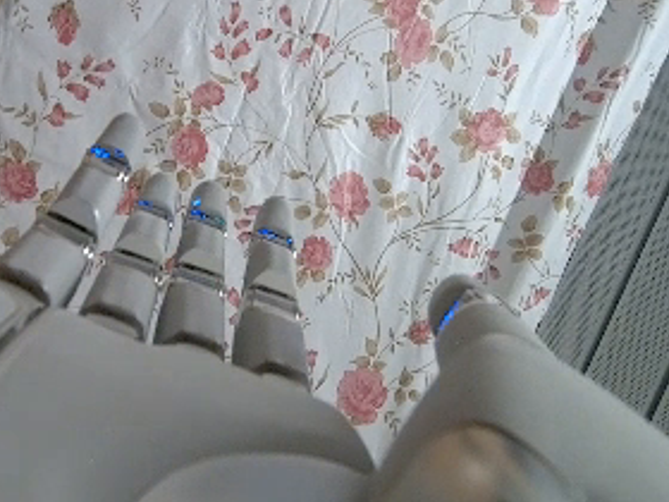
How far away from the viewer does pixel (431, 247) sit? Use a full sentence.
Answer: In camera coordinates, pixel (431, 247) has a depth of 82.1 centimeters.
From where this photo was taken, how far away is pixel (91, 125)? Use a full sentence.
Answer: The depth of pixel (91, 125) is 60.5 centimeters.
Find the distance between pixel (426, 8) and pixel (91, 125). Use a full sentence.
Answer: The straight-line distance between pixel (426, 8) and pixel (91, 125) is 46.8 centimeters.
